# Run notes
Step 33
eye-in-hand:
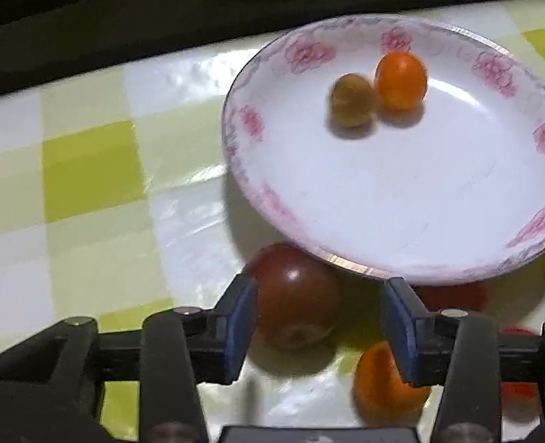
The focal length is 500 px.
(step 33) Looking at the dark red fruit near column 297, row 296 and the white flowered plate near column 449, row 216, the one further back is the white flowered plate.
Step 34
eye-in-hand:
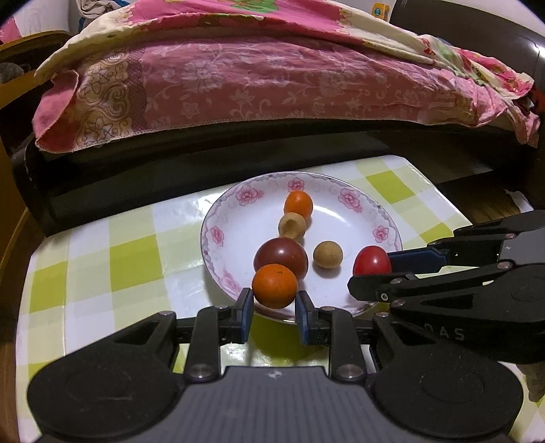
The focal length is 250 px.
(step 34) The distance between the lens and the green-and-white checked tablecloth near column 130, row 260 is twenty-two centimetres.
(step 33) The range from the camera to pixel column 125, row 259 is twenty-three centimetres.
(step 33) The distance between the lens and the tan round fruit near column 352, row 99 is twenty-six centimetres.
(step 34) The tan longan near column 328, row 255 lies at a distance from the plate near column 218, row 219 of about eleven centimetres.
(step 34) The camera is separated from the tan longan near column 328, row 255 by twenty-two centimetres.
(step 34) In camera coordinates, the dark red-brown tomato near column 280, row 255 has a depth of nineteen centimetres.
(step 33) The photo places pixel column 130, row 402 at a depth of nineteen centimetres.
